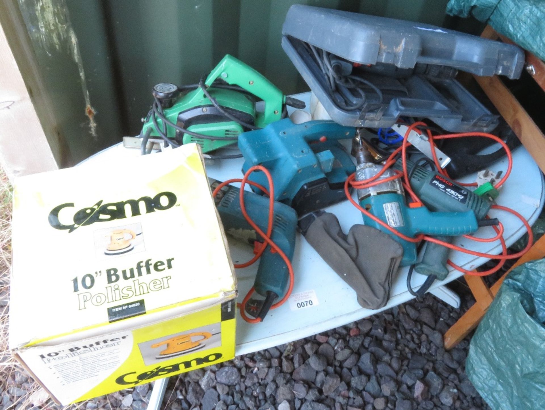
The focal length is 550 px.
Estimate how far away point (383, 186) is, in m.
0.900
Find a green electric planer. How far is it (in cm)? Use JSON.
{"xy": [216, 108], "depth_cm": 96.0}
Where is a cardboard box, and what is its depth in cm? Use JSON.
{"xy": [118, 274], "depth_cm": 65.5}
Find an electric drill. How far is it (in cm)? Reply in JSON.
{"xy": [247, 234], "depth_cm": 85.0}
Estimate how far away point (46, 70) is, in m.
1.050
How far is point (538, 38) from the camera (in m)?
0.858
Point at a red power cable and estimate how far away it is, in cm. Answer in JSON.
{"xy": [415, 198], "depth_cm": 90.2}
